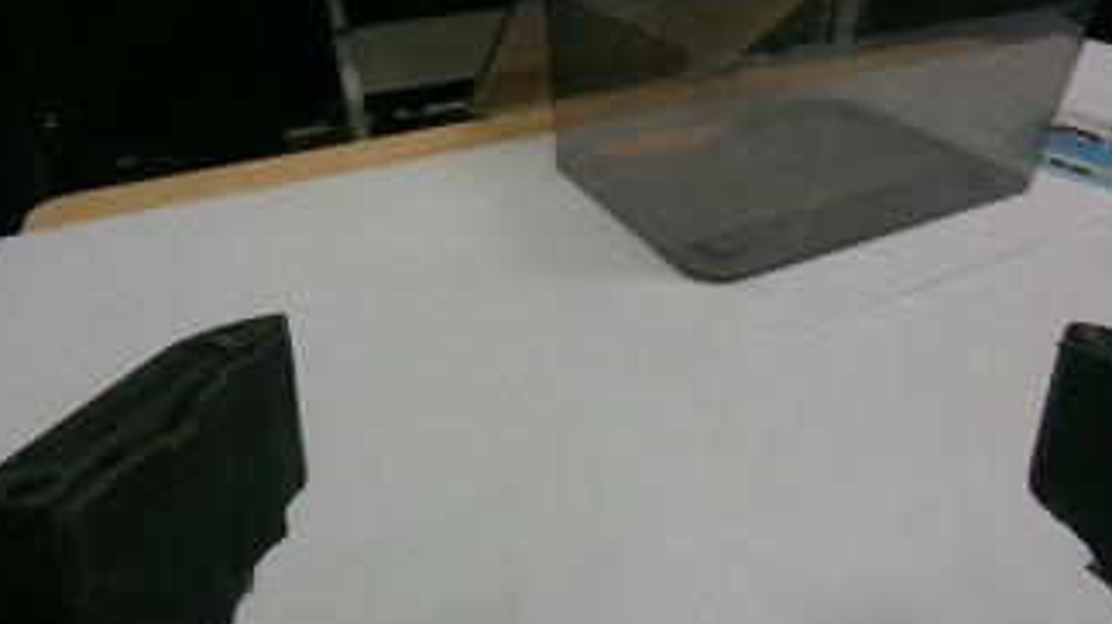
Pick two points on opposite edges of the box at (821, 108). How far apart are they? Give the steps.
Real size: about 25.5 cm
Edge pixels: (558, 131), (1064, 87)
Apparent size = sqrt((1064 - 558)^2 + (131 - 87)^2) = 508 px
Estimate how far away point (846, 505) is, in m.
0.227
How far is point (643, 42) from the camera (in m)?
0.309
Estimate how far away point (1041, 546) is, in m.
0.213
